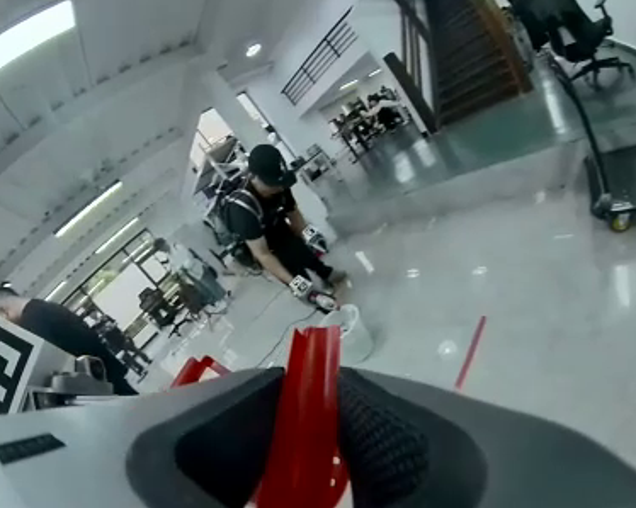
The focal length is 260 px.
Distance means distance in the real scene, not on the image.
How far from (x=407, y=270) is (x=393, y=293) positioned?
22.3 centimetres

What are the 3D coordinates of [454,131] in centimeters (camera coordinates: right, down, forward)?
(172.7, -152.1, 283.5)

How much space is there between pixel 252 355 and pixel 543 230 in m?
2.266

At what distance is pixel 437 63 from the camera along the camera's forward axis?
350.9cm

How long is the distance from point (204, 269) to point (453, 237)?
2721 mm

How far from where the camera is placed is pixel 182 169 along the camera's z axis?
5.113 meters

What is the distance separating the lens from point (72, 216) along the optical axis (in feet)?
8.337

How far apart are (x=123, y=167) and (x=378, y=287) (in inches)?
156.18

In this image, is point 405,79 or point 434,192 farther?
point 405,79

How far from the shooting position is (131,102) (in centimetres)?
227.0

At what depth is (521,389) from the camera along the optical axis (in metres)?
0.763

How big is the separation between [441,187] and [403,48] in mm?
3036

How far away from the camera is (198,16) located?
182.4 cm

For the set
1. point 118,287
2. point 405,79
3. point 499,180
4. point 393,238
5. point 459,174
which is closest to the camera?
point 499,180

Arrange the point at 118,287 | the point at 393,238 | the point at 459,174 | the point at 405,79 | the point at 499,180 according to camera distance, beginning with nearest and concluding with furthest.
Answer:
1. the point at 499,180
2. the point at 459,174
3. the point at 393,238
4. the point at 405,79
5. the point at 118,287

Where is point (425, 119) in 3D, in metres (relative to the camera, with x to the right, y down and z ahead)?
(1.573, -1.928, 3.312)

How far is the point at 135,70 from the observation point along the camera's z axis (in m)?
1.811

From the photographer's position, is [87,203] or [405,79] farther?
[405,79]

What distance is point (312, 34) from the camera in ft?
21.477

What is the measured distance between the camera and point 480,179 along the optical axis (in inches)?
68.64

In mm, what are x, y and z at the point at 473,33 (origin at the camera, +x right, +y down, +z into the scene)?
(2436, -3374, 2862)

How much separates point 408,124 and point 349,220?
353.1cm

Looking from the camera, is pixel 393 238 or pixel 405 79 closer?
pixel 393 238
